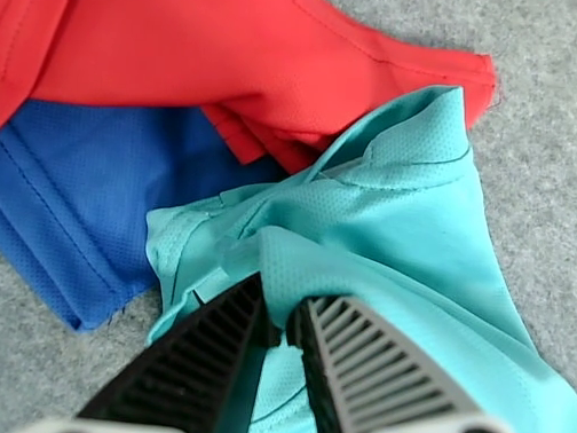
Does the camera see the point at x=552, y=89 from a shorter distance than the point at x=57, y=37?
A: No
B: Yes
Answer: A
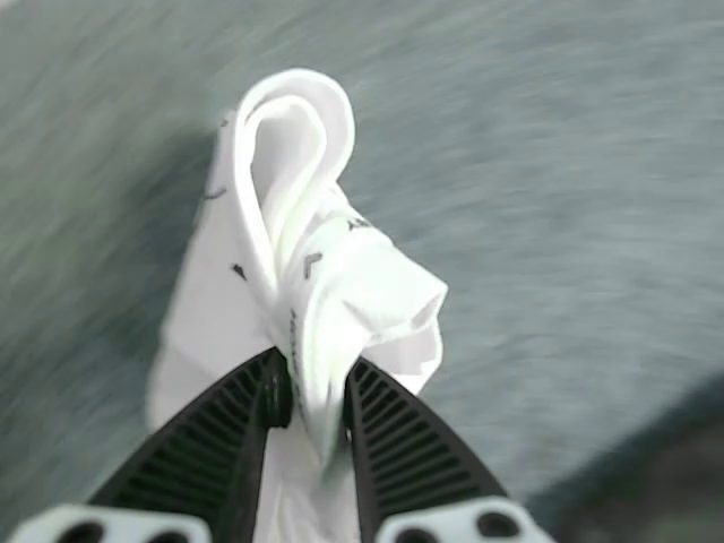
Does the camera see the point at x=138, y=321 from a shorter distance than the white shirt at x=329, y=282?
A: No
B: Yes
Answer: A
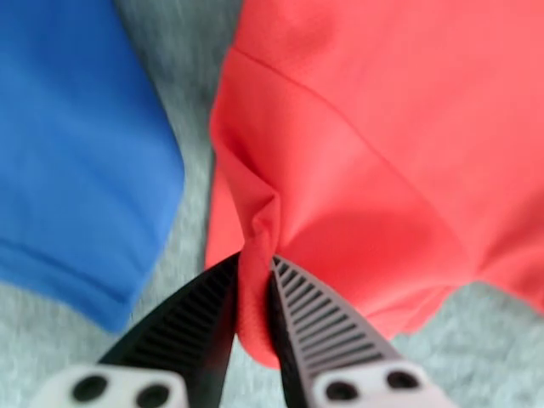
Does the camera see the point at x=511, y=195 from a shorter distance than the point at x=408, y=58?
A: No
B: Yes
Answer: A
